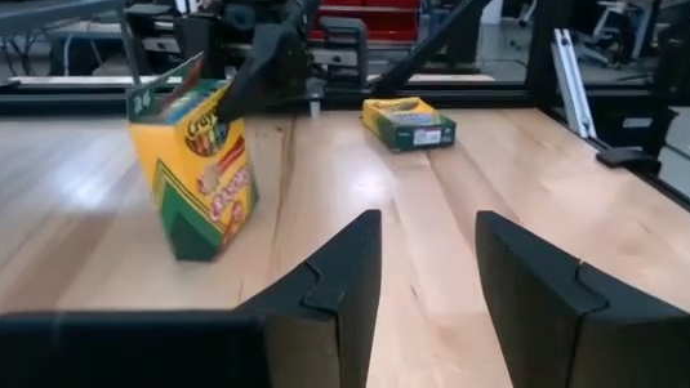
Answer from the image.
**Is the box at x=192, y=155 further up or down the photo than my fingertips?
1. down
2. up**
2. up

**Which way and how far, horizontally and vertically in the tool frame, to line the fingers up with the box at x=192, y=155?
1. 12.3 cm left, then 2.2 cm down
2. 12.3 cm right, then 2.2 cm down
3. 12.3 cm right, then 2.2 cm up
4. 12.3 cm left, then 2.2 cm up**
1. 12.3 cm left, then 2.2 cm down

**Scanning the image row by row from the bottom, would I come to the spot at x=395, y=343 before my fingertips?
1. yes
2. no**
1. yes

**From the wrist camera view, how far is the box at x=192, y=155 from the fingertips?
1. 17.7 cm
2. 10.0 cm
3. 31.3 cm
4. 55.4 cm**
1. 17.7 cm

